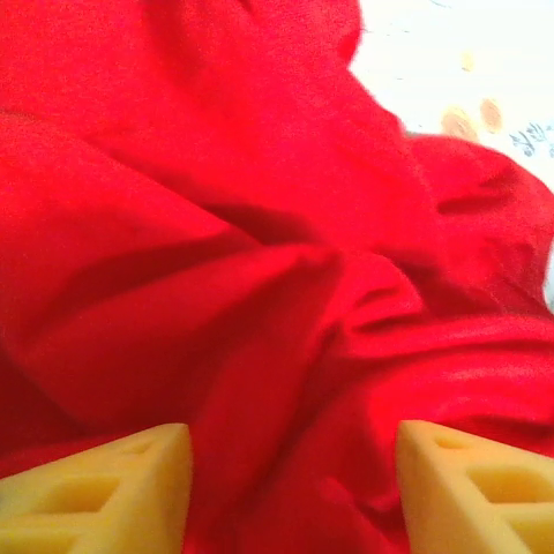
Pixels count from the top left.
Prompt: does the red cloth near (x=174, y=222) fall within 100 millimeters of gripper tips
Response: Yes.

